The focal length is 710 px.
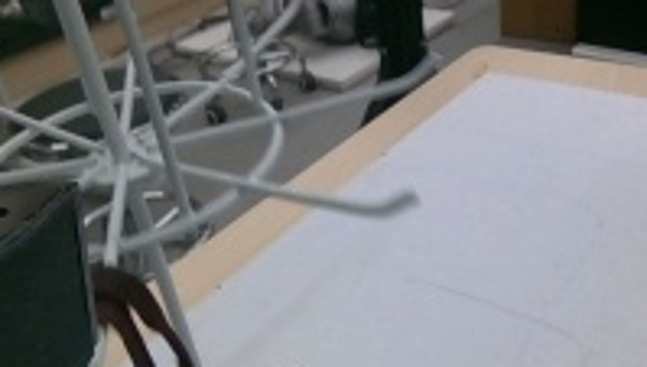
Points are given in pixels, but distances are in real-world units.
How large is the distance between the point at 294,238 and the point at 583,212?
0.698ft

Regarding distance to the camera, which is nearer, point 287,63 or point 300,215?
point 300,215

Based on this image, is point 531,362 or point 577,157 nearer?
point 531,362

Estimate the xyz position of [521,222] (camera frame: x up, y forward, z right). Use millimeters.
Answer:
(-28, 508, 145)

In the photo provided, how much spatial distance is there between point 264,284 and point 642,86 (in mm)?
450

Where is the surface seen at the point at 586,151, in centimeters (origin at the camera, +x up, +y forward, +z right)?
(2.7, 57.5, 21.9)

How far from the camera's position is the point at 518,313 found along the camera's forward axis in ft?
1.41

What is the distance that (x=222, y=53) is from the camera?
8.190 ft

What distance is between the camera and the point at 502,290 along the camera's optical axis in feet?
1.47

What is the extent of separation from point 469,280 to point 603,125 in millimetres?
241

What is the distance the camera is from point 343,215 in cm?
54.6

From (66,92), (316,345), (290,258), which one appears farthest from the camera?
(66,92)

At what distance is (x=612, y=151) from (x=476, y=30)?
82.03 inches

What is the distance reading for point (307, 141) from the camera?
207.6cm

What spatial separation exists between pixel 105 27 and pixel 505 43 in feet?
4.97

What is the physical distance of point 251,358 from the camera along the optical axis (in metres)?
0.43

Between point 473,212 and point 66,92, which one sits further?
point 66,92

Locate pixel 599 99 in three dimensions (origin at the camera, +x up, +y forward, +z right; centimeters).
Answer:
(8.0, 65.3, 26.2)

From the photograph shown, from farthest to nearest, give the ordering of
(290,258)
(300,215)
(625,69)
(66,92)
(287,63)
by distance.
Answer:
(287,63) → (66,92) → (625,69) → (300,215) → (290,258)

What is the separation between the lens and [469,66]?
807 mm

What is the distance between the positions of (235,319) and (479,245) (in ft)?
0.57

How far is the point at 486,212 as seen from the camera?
522mm

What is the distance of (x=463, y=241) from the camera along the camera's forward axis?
0.50 meters
